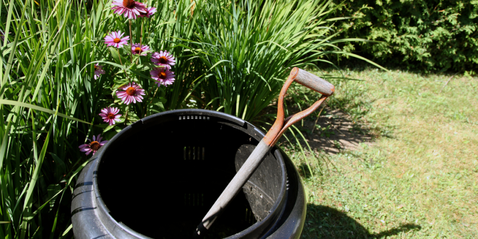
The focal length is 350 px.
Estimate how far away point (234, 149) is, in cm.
122.9
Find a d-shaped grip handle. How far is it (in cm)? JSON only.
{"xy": [314, 82], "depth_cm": 91.3}
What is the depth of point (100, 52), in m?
1.315
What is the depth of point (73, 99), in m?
1.222
